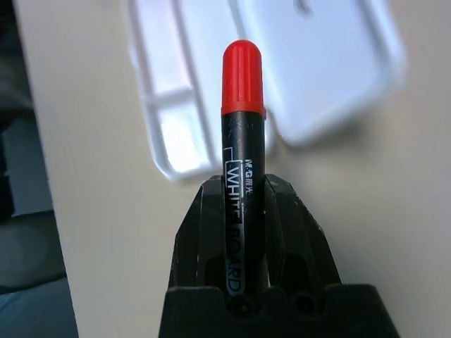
the red cap width estimate:
0.7 inches
the red cap at <242, 60> to the marker at <243, 109> dist:
0.9 inches
depth reading for the red cap:
4.7 inches
distance camera to the marker:
4.5 inches
